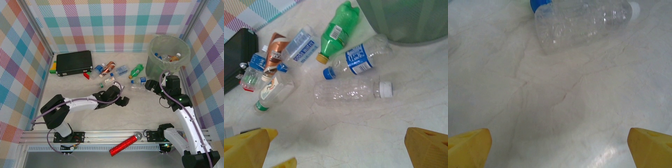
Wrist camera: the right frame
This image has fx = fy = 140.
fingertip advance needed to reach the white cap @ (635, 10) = 17 centimeters.
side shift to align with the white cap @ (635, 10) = Right by 12 centimeters.
